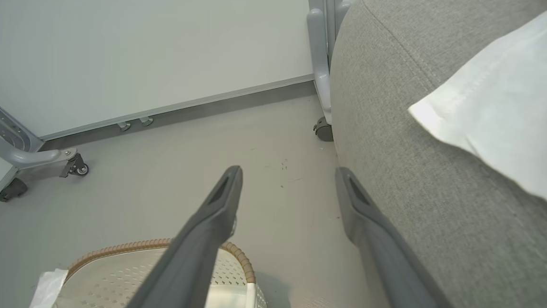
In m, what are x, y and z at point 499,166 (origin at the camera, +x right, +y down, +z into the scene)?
(0.103, 0.005, 0.099)

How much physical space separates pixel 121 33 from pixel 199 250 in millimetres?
713

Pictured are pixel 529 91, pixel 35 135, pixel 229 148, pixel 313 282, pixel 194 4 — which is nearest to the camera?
pixel 529 91

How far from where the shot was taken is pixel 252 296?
0.786 feet

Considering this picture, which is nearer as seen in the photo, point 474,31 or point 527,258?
point 527,258

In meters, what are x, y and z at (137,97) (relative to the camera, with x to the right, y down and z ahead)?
(-0.410, -0.169, 0.725)

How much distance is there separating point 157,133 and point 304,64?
536 mm

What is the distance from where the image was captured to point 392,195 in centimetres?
16.1

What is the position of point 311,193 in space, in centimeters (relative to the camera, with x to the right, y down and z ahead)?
(8.7, 8.9, 51.7)

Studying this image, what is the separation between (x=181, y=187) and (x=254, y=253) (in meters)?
0.284

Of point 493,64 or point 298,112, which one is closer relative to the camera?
point 493,64

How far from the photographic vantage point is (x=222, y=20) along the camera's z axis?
0.581 meters

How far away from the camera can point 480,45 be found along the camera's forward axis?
142 millimetres

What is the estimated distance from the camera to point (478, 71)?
0.128m

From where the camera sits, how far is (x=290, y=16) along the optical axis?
57.7 centimetres

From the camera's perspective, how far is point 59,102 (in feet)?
2.386

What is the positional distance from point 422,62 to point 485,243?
0.130 metres

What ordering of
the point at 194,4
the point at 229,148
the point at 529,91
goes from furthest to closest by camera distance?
1. the point at 229,148
2. the point at 194,4
3. the point at 529,91

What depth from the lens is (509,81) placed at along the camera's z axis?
0.113m

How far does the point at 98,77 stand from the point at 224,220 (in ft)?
2.602

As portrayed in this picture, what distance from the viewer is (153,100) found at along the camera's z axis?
0.732m

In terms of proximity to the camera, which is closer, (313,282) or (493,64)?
(493,64)

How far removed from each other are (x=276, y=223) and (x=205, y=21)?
504mm
